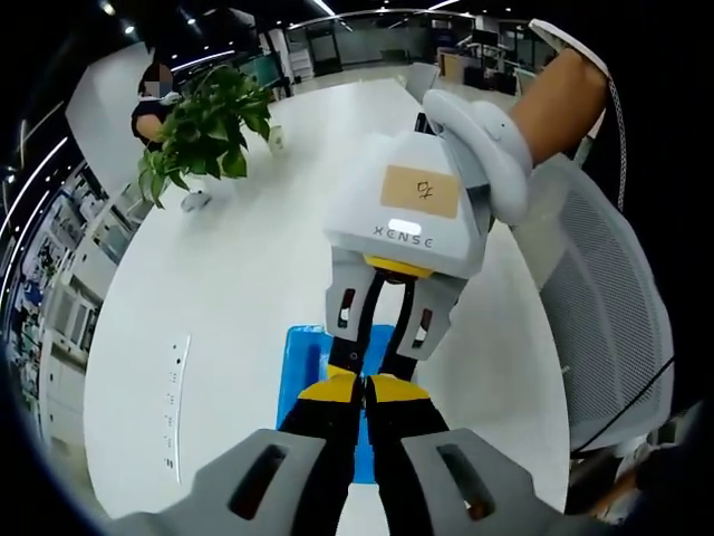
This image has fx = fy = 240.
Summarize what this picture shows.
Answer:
A fisheye view shows a person holding a white gripper device over a blue tray on a white table, facing the camera's own yellow-and-black-tipped gripper, with a leafy plant and an office in the background.
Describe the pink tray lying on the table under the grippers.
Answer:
The tray under the grippers is blue, not pink.
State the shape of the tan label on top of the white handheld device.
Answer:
Roughly rectangular
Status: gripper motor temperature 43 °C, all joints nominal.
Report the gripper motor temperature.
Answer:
The gripper motor temperature is 43 °C.
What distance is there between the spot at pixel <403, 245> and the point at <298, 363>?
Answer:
Approx. 226 mm.
